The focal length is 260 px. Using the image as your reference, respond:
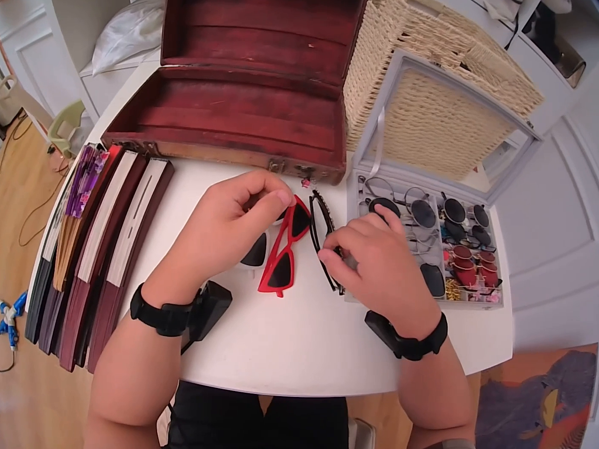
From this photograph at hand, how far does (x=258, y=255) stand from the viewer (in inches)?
13.40

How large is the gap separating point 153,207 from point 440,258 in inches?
17.37

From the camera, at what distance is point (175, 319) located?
215mm

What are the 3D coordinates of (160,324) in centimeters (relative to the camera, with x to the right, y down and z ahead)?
(-12.9, 9.2, 20.6)

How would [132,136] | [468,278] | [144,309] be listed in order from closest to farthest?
[144,309]
[132,136]
[468,278]

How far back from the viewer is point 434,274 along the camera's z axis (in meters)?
0.356

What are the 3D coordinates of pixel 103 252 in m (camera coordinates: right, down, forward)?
(-0.258, 0.031, 0.273)

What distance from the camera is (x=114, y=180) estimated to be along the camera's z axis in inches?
11.55

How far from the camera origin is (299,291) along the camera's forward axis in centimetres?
33.5

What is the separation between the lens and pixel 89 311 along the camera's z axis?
0.247m

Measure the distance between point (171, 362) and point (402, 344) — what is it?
257 millimetres

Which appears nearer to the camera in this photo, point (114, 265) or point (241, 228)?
point (241, 228)

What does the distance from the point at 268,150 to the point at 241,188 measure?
0.397 feet

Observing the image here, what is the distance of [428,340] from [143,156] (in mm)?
441

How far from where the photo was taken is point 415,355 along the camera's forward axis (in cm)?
24.9

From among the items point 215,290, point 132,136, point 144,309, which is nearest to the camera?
point 144,309

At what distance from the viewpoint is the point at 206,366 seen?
27.6 centimetres

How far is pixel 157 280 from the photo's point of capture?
214 millimetres

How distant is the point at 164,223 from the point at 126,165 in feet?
0.340

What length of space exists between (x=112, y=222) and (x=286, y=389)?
12.40 inches

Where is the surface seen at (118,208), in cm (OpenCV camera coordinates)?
(-24.3, -2.6, 29.4)

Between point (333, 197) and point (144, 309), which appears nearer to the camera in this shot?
point (144, 309)
